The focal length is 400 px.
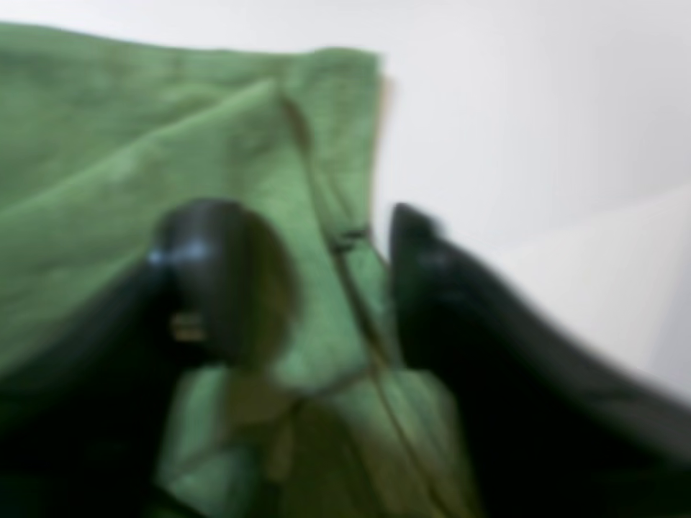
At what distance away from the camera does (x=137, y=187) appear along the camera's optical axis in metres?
0.10

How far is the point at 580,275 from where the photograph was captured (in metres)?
0.14

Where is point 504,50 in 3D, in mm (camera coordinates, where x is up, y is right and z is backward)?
(62, 47, -121)

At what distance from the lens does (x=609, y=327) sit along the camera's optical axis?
143 millimetres

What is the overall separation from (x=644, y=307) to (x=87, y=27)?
0.640 ft

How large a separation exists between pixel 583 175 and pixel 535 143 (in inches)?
0.79

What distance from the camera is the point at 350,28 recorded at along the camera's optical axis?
112 mm

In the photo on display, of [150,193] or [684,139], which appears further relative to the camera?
[684,139]

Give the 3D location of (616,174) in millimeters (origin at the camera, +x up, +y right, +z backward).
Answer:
(28, 88, -135)

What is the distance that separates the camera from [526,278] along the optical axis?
0.13 meters

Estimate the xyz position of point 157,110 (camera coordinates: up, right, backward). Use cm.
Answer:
(3.8, -4.9, -9.9)

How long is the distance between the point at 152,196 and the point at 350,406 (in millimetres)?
78

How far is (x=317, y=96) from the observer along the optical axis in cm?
10.3

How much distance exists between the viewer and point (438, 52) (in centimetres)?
11.7

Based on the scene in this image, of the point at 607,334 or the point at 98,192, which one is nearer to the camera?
the point at 98,192

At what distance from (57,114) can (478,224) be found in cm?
12.3

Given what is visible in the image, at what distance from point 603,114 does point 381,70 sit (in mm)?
74

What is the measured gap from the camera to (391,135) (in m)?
0.12

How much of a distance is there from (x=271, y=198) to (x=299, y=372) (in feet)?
0.16

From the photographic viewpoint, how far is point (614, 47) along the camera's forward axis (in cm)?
12.8
